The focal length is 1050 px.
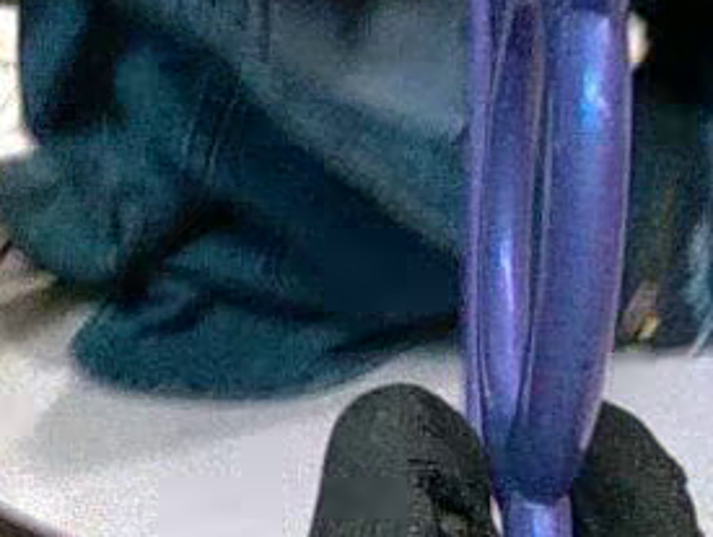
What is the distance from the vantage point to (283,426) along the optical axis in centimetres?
32.2

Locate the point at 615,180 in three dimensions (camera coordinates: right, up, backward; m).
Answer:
(0.017, 0.006, -0.068)

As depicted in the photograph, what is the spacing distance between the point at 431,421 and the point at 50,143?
0.33 m

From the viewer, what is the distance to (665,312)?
326 millimetres

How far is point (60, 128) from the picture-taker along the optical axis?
374 millimetres

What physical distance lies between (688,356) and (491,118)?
244mm

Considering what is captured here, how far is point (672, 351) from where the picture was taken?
32.0cm

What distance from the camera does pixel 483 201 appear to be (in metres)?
0.09

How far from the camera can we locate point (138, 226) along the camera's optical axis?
0.37 metres

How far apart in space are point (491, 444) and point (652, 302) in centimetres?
26.1

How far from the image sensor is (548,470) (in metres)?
0.07

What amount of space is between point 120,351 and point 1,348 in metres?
0.07

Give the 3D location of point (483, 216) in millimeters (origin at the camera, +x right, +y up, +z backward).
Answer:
(11, 4, -91)

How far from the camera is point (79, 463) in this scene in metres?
0.33

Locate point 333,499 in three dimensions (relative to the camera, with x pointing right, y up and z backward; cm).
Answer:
(-0.2, -1.7, -7.4)

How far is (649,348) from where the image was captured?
1.065ft

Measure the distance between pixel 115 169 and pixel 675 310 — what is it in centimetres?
19.2

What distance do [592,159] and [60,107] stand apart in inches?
12.73
